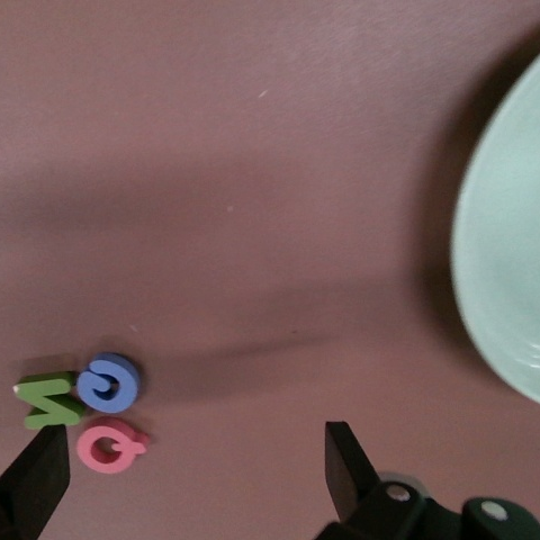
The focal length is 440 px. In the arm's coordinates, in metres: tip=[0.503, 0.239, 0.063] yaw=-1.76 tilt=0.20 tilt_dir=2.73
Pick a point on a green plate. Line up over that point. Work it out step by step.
Green plate: at (519, 214)
Where the gripper would land: (208, 346)
Gap right in the picture ≈ 0.144 m
Gap up in the picture ≈ 0.070 m
Picture right, in the arm's axes = (cos(yaw), sin(yaw)) = (cos(-1.76), sin(-1.76)) = (-0.188, -0.982)
Picture up, in the arm's axes = (-sin(yaw), cos(yaw)) = (0.982, -0.188)
Move = gap right * picture right + gap up * picture up = 0.144 * (-0.188, -0.982) + 0.070 * (0.982, -0.188) = (0.042, -0.155) m
Goal = tip + move = (0.503, 0.239) + (0.042, -0.155) = (0.545, 0.084) m
Distance to move = sqrt(0.042^2 + (-0.155)^2) = 0.161 m
Already lined up (within 0.02 m)? 0.161 >= 0.02, so no
